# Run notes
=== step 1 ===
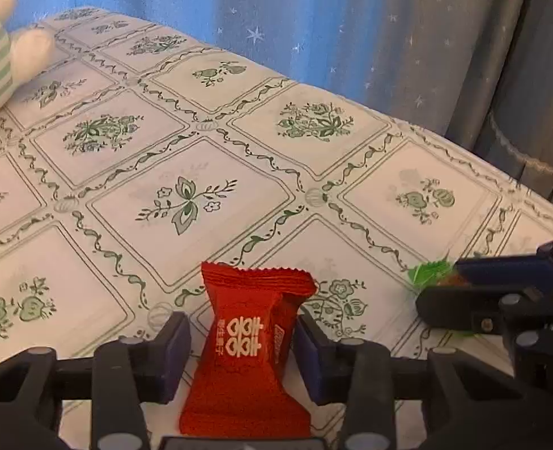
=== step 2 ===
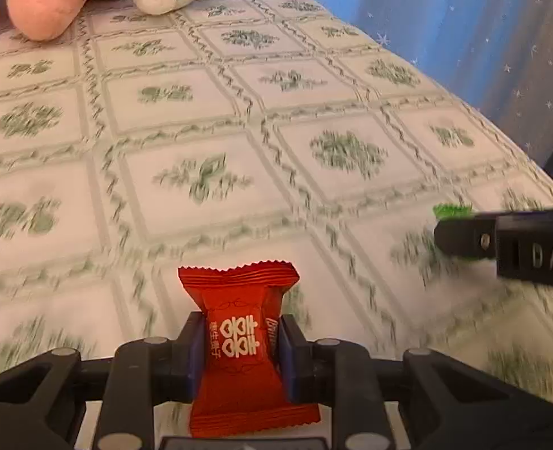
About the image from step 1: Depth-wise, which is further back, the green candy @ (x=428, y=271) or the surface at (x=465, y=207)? the surface at (x=465, y=207)
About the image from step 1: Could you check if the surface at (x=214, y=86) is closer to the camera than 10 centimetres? no
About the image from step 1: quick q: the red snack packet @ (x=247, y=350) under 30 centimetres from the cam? yes
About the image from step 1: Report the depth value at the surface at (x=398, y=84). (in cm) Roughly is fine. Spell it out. ninety-five centimetres
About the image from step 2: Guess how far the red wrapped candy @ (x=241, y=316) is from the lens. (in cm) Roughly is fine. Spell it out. fourteen centimetres
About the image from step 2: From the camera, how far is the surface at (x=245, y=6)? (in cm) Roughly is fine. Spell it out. forty-three centimetres
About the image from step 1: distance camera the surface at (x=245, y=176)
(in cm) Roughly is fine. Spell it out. twenty-three centimetres
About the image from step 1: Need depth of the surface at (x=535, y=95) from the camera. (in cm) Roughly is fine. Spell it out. eighty-eight centimetres
